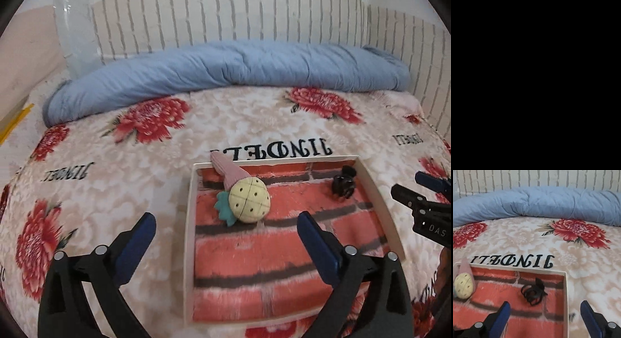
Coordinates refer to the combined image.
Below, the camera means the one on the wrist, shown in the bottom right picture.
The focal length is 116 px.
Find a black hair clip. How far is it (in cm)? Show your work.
Location: (534, 293)
Endpoints: (525, 298), (544, 286)
Span in the image = sqrt((544 - 525)^2 + (298 - 286)^2) = 22 px
True span ≈ 4.7 cm
Depth = focal length * true span / span in the image = 116 * 4.7 / 22 = 24.8 cm
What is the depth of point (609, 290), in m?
0.263
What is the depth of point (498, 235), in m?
0.451
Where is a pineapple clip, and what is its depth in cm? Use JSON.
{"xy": [463, 288], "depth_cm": 21.9}
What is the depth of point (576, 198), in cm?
53.4
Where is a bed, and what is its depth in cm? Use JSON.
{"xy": [610, 279], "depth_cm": 28.7}
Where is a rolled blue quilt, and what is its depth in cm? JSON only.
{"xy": [544, 204], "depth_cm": 53.2}
